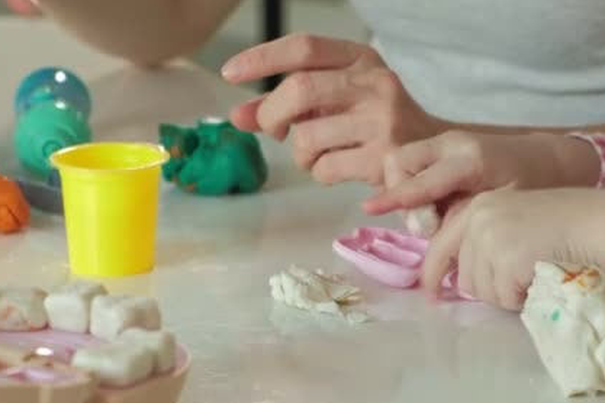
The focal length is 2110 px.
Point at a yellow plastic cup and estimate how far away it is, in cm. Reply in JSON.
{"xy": [110, 206], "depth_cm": 117.6}
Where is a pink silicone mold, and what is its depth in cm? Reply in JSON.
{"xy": [389, 257], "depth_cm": 120.2}
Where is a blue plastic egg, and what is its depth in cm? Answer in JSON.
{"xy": [52, 90], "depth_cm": 145.4}
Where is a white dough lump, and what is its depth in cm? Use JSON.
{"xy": [579, 329], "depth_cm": 101.3}
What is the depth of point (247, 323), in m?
1.100
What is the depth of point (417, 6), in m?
1.525
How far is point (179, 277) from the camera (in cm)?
118.0
